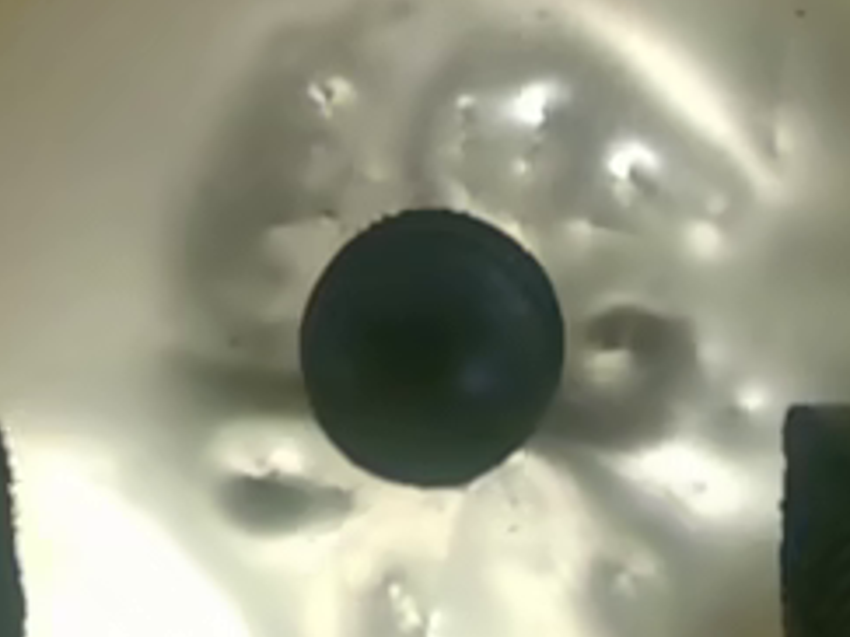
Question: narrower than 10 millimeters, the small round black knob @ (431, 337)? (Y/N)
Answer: N

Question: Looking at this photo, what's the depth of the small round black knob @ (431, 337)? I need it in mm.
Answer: The depth is 125 millimeters.

